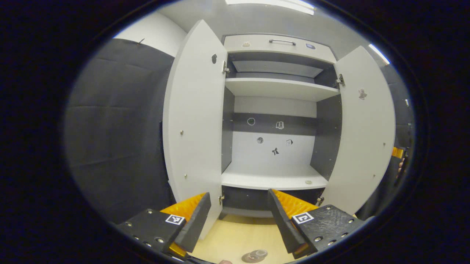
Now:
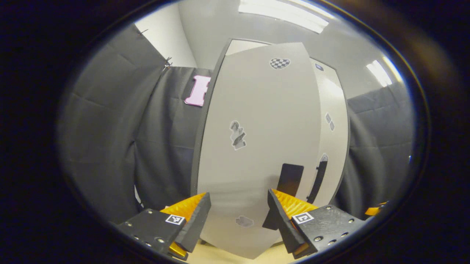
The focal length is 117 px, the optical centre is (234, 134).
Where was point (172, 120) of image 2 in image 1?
hidden
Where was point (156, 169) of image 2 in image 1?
hidden
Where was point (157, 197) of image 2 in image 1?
hidden
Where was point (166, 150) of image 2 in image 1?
hidden
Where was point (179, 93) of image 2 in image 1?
hidden
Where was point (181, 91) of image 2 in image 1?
hidden
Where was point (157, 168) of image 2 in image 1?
hidden
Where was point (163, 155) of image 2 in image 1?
hidden
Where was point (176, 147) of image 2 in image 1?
hidden
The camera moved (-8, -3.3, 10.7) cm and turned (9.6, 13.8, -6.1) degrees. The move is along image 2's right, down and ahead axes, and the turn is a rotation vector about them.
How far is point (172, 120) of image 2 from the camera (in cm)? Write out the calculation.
Match in image 1: hidden, so can't triangulate
Depth: about 78.0 cm
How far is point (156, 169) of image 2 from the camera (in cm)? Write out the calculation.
Match in image 1: hidden, so can't triangulate
Depth: about 68.8 cm
